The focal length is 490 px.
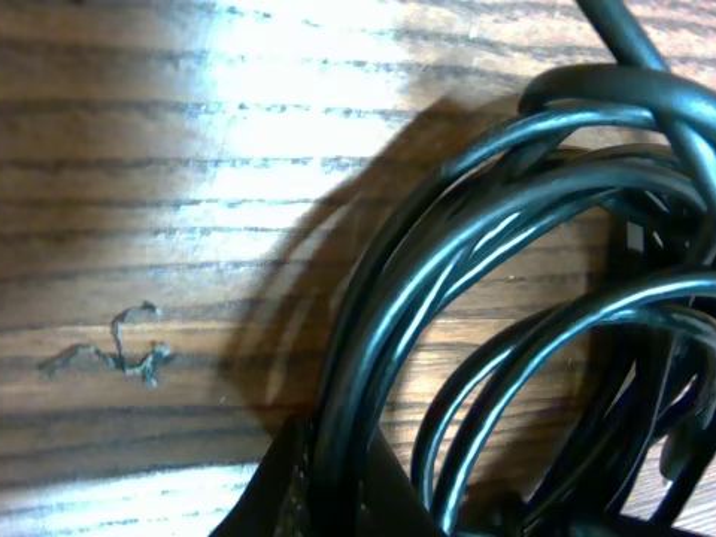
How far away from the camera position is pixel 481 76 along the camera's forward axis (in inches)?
3.44

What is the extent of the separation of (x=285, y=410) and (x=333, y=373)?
0.056 feet

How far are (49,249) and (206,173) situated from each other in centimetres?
2.4

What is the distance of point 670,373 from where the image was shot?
124 millimetres

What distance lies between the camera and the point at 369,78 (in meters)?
0.08

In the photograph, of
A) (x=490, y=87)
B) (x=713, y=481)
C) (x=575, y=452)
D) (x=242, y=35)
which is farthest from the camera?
(x=713, y=481)

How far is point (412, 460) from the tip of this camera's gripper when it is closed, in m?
0.02

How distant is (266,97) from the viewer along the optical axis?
0.237ft

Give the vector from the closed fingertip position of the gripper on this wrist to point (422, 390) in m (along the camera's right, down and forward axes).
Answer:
(0.019, -0.007, 0.012)

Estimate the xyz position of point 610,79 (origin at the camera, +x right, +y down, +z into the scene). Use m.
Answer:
(0.040, -0.030, 0.077)

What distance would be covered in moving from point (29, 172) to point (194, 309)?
0.099ft

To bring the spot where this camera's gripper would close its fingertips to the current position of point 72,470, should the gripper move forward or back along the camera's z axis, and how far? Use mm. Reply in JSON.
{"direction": "back", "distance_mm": 17}

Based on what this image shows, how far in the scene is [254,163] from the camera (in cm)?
7.5

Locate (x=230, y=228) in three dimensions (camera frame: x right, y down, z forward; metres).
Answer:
(-0.020, -0.006, 0.076)

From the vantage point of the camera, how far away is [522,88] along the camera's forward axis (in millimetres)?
92

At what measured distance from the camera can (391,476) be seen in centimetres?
6.8

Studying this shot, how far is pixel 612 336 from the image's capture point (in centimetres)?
13.0

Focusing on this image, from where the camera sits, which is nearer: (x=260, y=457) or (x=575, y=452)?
(x=260, y=457)

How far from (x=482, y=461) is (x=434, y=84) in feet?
0.31

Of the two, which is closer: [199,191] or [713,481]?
[199,191]

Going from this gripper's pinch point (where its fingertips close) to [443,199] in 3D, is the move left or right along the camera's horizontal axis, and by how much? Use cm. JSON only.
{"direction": "right", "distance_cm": 2.0}

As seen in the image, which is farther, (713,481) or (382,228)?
(713,481)

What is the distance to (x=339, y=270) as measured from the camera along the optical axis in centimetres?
8.8

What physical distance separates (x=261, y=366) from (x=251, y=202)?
0.03 m

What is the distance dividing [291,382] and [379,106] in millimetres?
52

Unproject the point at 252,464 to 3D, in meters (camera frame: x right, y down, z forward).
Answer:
(-0.021, 0.038, 0.094)

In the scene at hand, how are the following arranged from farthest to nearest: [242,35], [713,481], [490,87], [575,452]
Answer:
[713,481] > [575,452] > [490,87] > [242,35]
